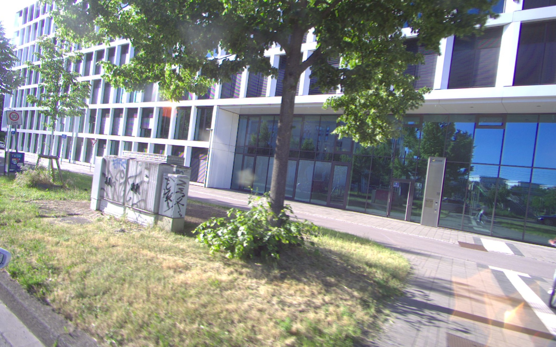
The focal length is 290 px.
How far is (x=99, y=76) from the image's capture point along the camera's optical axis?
550 centimetres

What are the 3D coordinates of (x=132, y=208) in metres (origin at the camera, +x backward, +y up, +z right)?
(-6.62, -0.61, -3.39)

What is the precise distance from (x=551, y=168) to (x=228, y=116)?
20.8 m

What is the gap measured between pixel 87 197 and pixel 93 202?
2309 millimetres

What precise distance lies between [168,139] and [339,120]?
76.1ft

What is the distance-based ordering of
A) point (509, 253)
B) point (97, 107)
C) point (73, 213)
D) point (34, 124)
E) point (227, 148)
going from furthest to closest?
point (34, 124) → point (97, 107) → point (227, 148) → point (509, 253) → point (73, 213)

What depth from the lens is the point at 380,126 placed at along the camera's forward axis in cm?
621

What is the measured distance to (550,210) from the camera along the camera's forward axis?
13977 mm

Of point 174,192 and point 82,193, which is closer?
point 174,192

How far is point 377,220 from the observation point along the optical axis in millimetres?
15535

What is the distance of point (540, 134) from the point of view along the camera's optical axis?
1438 centimetres

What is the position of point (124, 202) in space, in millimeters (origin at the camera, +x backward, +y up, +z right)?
(-6871, -491, -3723)

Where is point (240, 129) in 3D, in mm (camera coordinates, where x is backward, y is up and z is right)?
(-25348, 4381, -3402)

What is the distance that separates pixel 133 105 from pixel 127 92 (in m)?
27.1

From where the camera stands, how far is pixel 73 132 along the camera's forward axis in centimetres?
3622

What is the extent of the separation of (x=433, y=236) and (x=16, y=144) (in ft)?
205

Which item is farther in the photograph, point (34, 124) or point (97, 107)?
point (34, 124)

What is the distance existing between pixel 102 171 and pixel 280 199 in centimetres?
520

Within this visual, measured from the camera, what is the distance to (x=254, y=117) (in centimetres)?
2413

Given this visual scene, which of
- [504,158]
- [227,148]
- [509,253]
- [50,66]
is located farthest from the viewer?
[227,148]

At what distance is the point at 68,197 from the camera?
8842mm

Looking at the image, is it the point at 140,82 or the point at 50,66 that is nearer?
the point at 140,82

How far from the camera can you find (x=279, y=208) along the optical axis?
17.0ft
